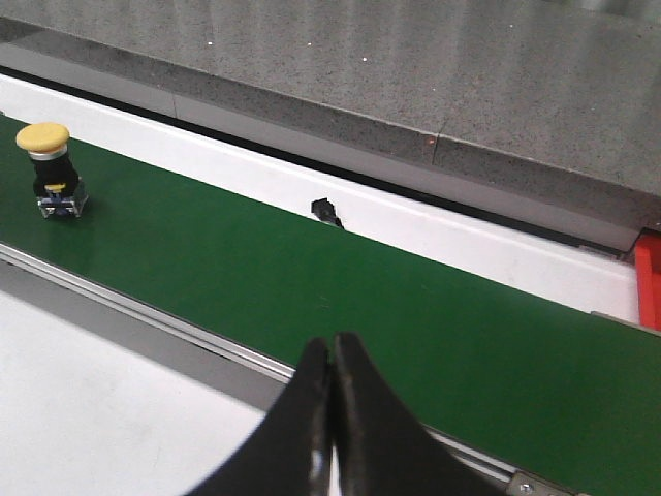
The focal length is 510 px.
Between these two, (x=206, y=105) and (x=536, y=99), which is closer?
(x=536, y=99)

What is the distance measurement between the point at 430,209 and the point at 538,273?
0.138m

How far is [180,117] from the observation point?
69.7cm

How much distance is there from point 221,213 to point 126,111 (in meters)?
0.368

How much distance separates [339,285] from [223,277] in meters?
0.091

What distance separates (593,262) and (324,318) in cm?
33.2

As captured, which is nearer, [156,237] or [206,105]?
[156,237]

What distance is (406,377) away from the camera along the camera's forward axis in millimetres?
339

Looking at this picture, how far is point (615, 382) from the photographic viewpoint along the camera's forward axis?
1.139ft

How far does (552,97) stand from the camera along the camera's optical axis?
2.056 ft

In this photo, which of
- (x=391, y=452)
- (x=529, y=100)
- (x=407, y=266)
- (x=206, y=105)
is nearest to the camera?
(x=391, y=452)

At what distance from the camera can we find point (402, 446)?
0.070 metres

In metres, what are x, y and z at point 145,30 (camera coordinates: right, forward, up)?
(-0.250, 0.702, 0.281)

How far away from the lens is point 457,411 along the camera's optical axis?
322 mm

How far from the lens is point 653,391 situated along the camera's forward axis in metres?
0.345

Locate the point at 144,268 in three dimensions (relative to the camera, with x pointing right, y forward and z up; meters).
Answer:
(-0.144, 0.400, -0.025)

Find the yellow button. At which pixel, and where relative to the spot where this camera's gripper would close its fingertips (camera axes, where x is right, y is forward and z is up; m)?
(42, 136), offset (-0.223, 0.280, 0.109)

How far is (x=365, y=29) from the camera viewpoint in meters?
0.765
